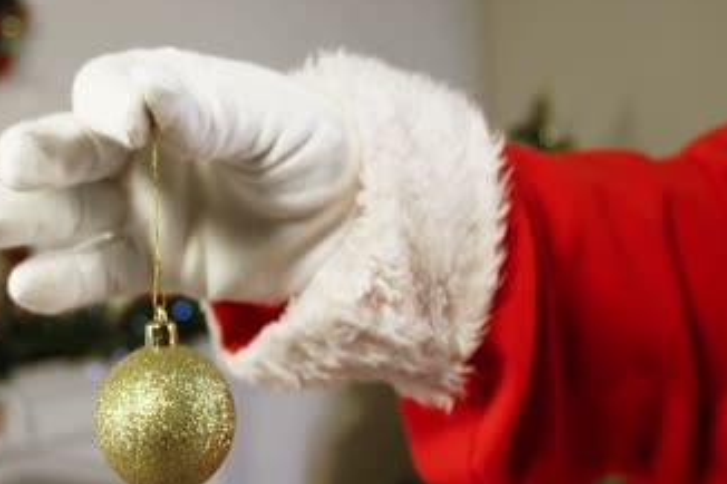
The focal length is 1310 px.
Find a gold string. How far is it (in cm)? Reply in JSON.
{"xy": [157, 237], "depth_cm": 52.3}
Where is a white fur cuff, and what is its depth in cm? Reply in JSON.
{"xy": [398, 246], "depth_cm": 59.7}
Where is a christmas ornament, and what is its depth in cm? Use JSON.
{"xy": [163, 402], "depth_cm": 51.0}
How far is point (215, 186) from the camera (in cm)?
62.2
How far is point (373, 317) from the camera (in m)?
0.599
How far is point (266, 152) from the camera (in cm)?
59.4
